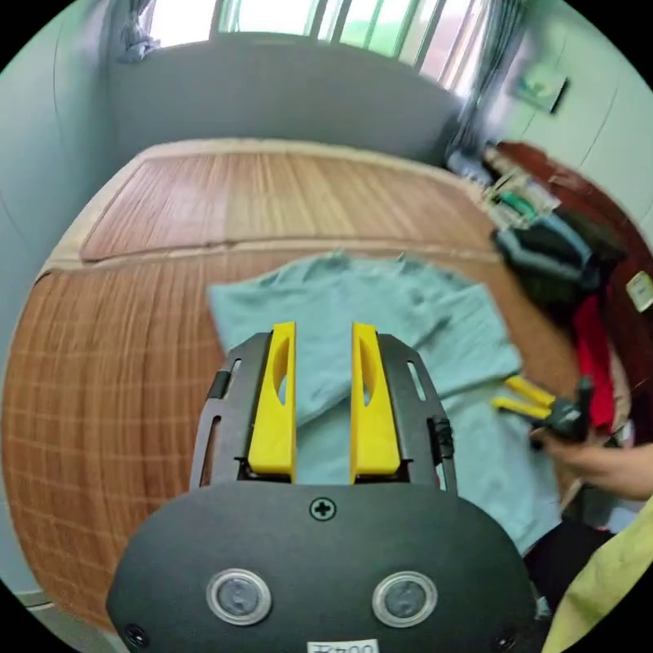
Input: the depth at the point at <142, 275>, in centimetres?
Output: ~35.1 centimetres
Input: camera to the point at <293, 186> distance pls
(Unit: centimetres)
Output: ~61.7 centimetres
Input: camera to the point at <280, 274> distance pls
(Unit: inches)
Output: ~15.8 inches
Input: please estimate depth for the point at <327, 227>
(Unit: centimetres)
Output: ~52.7 centimetres
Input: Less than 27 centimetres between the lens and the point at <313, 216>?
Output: no
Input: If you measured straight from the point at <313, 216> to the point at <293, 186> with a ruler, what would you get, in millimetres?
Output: ~178 millimetres
